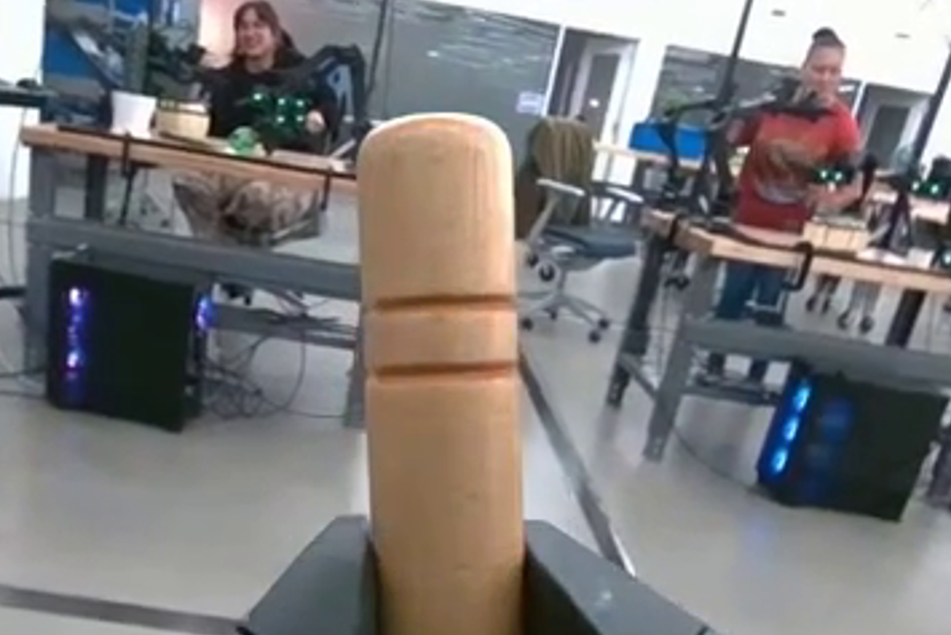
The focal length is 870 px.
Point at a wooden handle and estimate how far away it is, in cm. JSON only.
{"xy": [437, 159], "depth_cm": 9.0}
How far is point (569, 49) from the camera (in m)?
5.003
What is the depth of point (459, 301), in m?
0.091
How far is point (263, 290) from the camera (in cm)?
293.0
